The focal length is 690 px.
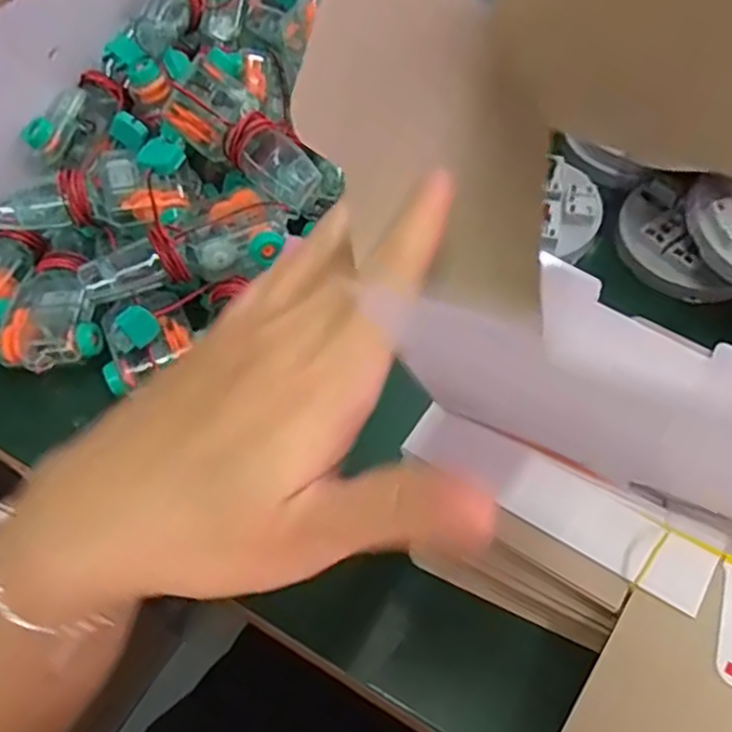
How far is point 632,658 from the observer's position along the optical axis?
0.33m

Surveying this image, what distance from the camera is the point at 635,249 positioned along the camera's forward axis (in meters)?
0.47

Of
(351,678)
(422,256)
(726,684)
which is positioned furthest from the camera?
(351,678)

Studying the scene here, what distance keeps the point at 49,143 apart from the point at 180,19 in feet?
0.40

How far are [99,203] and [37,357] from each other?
0.11 metres

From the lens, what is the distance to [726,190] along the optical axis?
17.37 inches

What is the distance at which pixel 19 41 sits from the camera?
453 millimetres

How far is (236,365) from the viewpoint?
20.3cm

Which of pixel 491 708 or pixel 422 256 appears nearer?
pixel 422 256

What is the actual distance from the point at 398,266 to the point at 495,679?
234 mm

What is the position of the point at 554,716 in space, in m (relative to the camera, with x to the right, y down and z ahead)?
(0.091, 0.169, 0.323)

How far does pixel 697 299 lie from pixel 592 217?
91 millimetres

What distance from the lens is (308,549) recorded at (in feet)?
0.62

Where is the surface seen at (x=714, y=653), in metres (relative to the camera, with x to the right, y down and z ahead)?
(0.166, 0.137, 0.320)

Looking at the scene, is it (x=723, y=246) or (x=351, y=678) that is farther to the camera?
(x=723, y=246)

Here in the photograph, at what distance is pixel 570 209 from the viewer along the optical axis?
0.48 m

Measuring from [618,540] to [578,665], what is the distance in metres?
0.06

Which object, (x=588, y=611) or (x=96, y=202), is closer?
(x=588, y=611)

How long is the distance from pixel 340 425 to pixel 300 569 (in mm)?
42

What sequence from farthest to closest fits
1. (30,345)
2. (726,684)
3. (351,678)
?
(30,345), (351,678), (726,684)

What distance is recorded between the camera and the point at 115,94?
490mm

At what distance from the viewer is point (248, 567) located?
194 mm

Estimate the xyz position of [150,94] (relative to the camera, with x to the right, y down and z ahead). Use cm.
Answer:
(-14.4, -18.1, 47.7)
